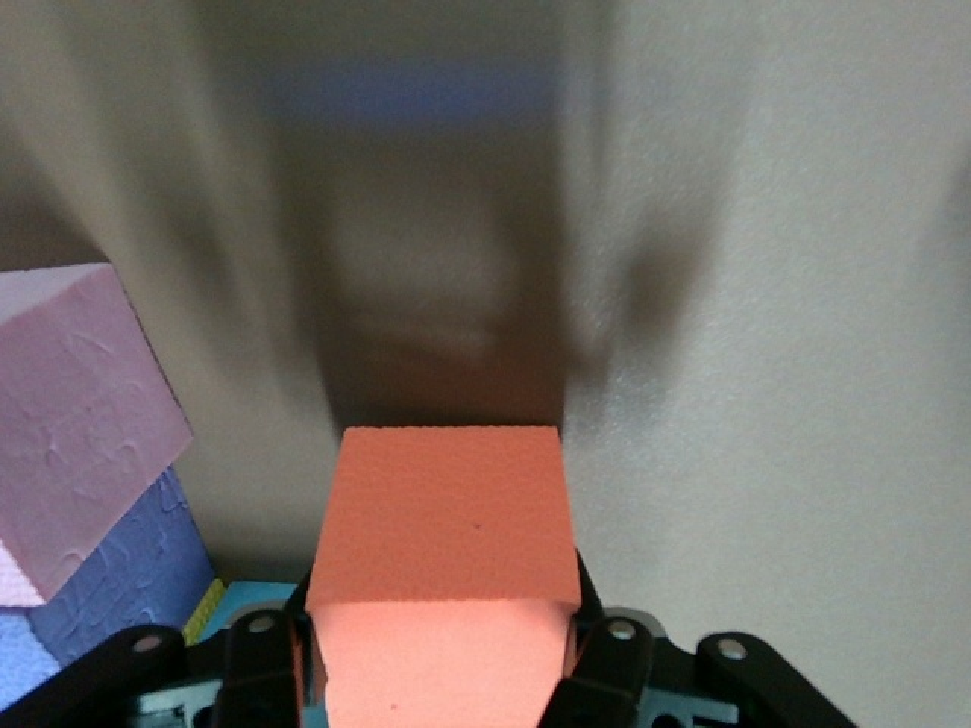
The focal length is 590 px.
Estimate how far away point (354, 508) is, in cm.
13.5
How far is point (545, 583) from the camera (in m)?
0.120
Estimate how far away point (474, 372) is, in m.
0.161
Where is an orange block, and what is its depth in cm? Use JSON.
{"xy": [443, 599], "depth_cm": 11.7}
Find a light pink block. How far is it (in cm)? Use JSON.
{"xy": [93, 423], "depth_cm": 15.1}
